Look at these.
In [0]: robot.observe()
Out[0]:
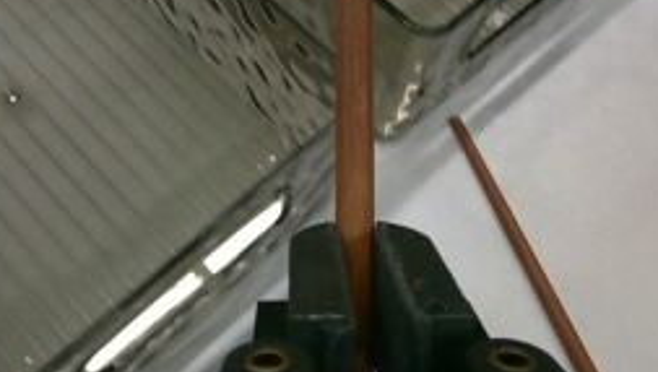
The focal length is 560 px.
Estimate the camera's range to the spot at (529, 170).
25.6 cm
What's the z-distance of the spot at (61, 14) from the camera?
26.5 cm
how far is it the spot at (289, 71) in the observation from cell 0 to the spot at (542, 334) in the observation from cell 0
14.3 cm
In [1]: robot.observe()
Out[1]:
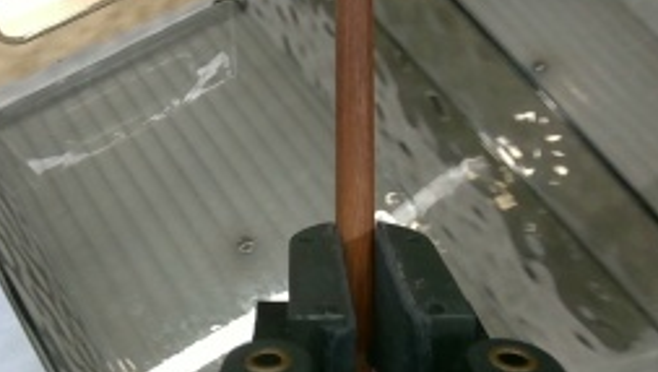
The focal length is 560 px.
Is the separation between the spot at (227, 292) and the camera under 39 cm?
Yes
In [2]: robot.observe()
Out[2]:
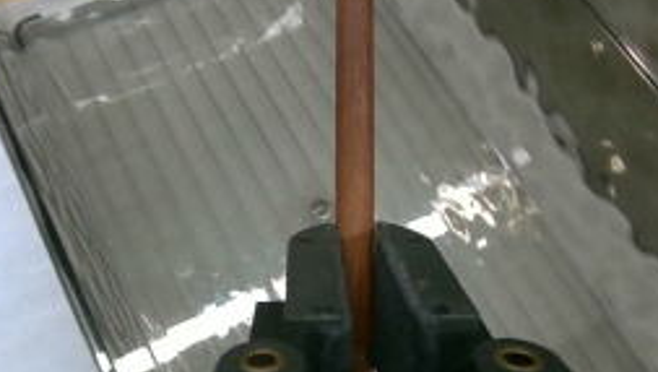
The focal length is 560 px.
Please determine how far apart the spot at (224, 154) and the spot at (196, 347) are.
7.3 cm
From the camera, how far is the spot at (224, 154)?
21.3 cm
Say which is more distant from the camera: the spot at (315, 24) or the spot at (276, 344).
The spot at (315, 24)
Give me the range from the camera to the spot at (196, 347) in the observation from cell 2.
18.1 cm
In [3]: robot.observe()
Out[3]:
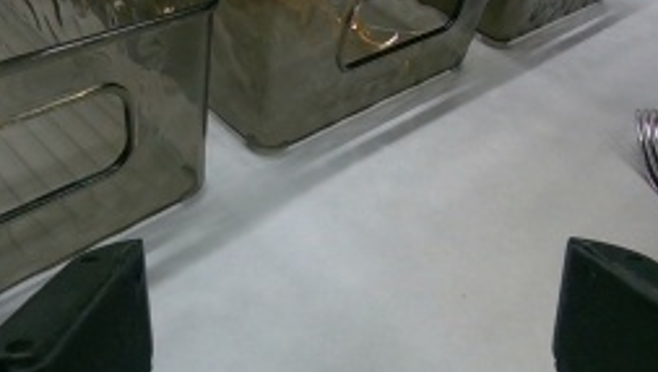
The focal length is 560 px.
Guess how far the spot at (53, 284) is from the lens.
7.8 cm
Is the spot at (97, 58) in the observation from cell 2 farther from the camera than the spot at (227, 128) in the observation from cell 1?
No
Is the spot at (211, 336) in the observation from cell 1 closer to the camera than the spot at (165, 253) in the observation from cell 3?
No
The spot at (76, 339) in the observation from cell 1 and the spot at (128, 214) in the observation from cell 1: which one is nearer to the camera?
The spot at (76, 339) in the observation from cell 1
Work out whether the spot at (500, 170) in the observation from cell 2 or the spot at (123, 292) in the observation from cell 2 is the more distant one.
The spot at (500, 170) in the observation from cell 2
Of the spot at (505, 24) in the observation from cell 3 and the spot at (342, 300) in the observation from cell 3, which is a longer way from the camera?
The spot at (505, 24) in the observation from cell 3
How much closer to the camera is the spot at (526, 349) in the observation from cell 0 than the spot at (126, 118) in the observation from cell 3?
9.3 cm
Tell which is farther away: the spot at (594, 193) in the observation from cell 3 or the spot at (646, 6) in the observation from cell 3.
The spot at (646, 6) in the observation from cell 3
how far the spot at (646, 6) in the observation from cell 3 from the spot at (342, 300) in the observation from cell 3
39.2 cm
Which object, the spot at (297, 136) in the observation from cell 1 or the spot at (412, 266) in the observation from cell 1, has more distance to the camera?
The spot at (297, 136) in the observation from cell 1
